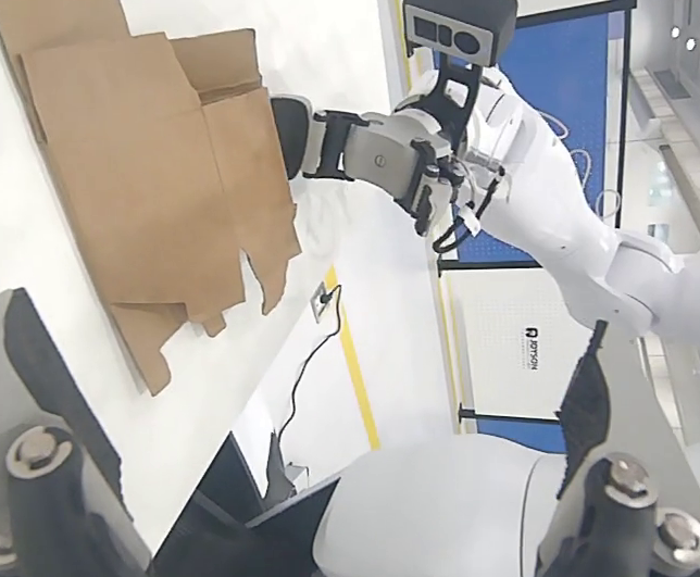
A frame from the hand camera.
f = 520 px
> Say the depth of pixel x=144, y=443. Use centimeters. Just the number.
28.6
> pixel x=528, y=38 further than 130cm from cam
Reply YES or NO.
YES
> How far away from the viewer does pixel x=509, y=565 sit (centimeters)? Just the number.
38.5
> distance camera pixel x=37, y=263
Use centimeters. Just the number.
22.1
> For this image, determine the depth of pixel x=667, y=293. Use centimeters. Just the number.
53.8
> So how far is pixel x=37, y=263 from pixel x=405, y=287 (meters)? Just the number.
2.840
